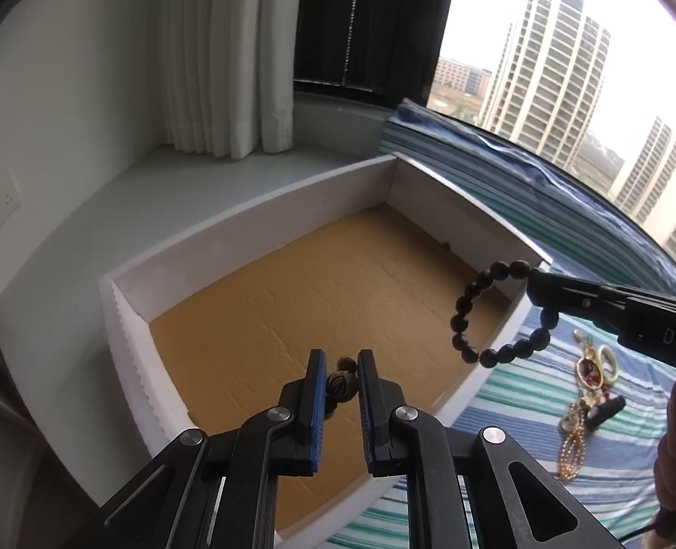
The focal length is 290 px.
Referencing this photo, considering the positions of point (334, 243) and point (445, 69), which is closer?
point (334, 243)

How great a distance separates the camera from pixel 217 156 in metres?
0.601

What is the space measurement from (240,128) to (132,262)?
0.427m

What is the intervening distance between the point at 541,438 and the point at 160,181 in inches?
32.71

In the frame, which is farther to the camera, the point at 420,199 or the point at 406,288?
the point at 420,199

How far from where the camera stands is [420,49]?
0.498m

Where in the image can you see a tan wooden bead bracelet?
(342,383)

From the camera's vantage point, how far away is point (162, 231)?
0.427 meters

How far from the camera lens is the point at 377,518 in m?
0.200

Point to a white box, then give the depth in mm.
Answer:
[258, 201], 339 mm

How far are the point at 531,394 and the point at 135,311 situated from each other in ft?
1.719

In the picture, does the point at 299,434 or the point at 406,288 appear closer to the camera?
the point at 299,434

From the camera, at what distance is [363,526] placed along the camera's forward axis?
193 mm

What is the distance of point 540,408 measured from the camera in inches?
11.14

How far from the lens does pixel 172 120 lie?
558 mm

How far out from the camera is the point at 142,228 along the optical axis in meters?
0.429

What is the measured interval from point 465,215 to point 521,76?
0.487 m

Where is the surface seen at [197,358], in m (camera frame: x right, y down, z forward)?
(-0.161, 0.095, 0.288)

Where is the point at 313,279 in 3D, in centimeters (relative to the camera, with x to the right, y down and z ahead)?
(-3.2, 0.6, 38.3)
